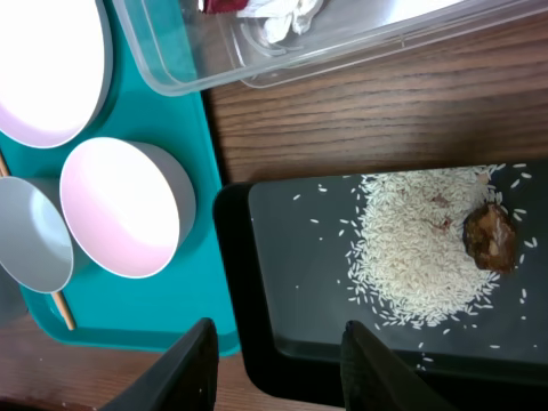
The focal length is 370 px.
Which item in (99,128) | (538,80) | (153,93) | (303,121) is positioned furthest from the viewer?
(99,128)

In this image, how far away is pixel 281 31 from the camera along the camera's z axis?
0.792 feet

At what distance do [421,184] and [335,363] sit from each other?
17.5cm

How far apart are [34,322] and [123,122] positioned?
0.319 meters

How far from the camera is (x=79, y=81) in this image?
32.8cm

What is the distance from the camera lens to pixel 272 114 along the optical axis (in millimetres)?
285

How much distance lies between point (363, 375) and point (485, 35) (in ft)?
0.756

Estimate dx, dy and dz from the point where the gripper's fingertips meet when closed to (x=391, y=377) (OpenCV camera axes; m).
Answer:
(0.019, -0.005, -0.031)

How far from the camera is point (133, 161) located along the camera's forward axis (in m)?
0.318

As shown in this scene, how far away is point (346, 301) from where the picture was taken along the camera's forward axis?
30.4 centimetres

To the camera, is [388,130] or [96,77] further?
[96,77]

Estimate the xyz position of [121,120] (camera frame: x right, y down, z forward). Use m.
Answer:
(-0.138, -0.077, 0.334)

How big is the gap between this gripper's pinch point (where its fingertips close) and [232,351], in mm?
275

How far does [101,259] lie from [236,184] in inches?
5.78

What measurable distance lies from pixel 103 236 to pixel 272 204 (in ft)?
0.525

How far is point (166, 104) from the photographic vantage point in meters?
0.312

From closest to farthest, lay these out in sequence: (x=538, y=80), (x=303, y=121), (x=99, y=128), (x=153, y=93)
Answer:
(x=538, y=80) < (x=303, y=121) < (x=153, y=93) < (x=99, y=128)

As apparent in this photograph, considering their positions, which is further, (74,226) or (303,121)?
(74,226)

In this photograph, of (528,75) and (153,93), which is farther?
(153,93)

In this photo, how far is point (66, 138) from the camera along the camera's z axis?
33.5 cm

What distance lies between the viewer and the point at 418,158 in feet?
0.837

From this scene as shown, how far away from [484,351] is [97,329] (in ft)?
1.288

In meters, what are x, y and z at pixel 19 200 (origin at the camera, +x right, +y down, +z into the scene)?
(-0.268, -0.005, 0.390)

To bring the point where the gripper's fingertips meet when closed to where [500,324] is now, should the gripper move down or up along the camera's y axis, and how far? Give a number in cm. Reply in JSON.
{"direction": "down", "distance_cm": 5.2}

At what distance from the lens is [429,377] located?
292 millimetres

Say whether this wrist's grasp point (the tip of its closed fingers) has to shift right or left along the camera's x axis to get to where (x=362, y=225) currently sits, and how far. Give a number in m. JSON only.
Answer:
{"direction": "right", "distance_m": 0.066}

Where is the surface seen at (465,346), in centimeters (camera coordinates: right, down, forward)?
(14.5, 10.7, 27.9)
